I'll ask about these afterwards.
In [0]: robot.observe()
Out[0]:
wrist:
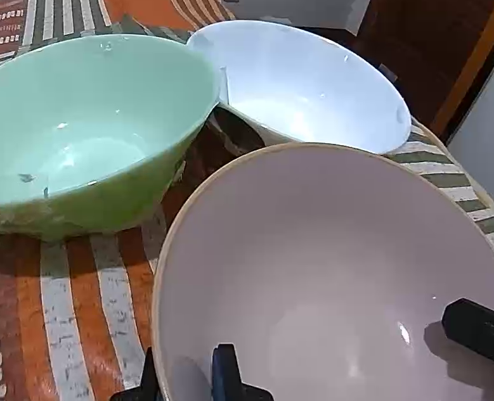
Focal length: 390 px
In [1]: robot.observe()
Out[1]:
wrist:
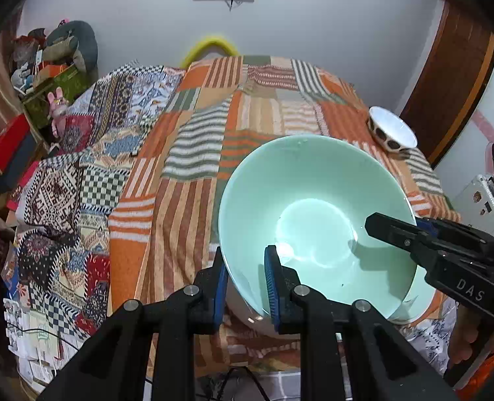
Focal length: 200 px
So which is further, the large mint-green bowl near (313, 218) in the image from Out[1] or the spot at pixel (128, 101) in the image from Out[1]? The spot at pixel (128, 101) in the image from Out[1]
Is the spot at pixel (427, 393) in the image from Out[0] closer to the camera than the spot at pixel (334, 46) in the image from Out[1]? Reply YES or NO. YES
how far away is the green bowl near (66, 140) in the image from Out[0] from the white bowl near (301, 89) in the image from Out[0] 6.7 inches
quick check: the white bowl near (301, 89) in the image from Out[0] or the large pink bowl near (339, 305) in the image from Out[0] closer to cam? The large pink bowl
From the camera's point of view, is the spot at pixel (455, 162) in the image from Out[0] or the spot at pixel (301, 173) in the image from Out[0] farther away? The spot at pixel (455, 162) in the image from Out[0]
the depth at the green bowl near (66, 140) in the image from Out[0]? 7.8 inches
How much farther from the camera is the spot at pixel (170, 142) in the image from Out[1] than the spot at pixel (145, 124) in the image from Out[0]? 7.8 inches
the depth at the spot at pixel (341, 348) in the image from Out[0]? 6.2 inches
